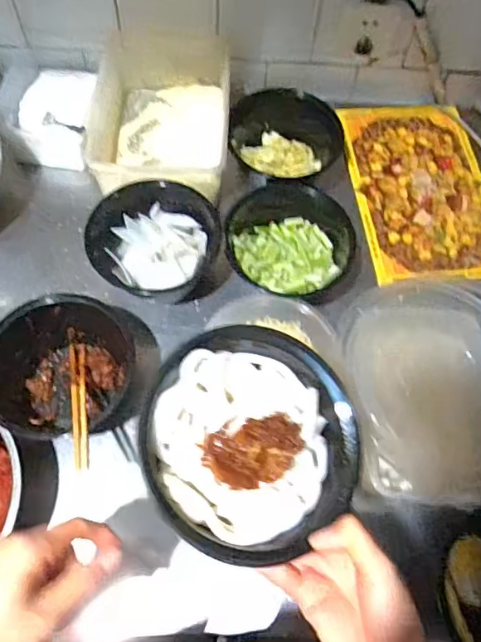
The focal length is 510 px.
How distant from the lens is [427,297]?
0.62m

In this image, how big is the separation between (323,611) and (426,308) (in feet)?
1.25

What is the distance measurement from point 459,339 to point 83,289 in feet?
1.63

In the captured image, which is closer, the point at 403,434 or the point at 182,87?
the point at 403,434

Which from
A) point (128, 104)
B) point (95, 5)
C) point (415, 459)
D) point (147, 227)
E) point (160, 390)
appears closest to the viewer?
point (160, 390)

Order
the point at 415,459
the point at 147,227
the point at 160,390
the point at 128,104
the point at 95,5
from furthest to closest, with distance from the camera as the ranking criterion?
the point at 128,104 > the point at 95,5 > the point at 147,227 > the point at 415,459 > the point at 160,390

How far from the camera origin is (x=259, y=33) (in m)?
0.81

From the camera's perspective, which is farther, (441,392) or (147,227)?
(147,227)

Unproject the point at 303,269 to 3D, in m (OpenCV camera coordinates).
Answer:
(0.084, -0.068, 0.672)

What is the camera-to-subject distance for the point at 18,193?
0.78m

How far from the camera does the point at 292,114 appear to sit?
2.577 ft

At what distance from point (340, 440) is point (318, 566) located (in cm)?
9.6

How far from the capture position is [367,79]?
2.831 ft

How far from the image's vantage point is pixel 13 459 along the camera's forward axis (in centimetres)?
52.7

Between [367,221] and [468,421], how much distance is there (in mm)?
331

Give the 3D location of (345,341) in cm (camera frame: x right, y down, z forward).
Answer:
(12.2, 2.4, 59.2)

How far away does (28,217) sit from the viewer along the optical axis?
2.481 feet

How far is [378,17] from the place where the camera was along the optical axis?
0.76 m

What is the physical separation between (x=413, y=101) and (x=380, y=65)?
0.318 feet

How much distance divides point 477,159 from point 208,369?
696mm

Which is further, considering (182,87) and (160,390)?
(182,87)

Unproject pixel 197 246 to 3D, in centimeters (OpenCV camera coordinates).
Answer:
(-5.9, -10.3, 70.5)

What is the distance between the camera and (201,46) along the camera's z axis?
0.82m
